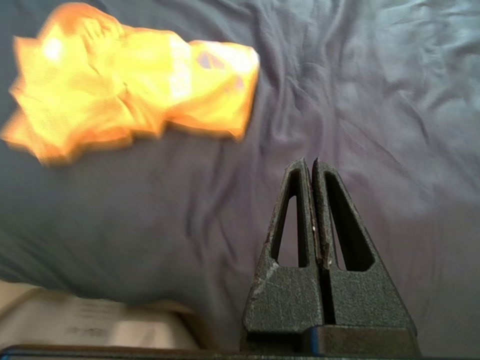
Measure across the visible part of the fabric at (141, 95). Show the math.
Actual span ≈ 27.8 cm
Edge pixels: (18, 76), (249, 112)
Span in pixels = √((249 − 18)² + (112 − 76)²) = 234 px
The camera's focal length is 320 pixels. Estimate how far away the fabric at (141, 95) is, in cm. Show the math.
Depth = focal length × actual span / span in pixels = 320 × 27.8 / 234 = 38.0 cm
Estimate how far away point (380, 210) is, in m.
0.34
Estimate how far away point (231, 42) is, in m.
0.50
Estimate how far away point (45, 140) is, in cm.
35.9
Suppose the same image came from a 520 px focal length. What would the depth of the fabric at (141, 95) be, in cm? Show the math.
Depth = focal length × actual span / span in pixels = 520 × 27.8 / 234 = 61.8 cm
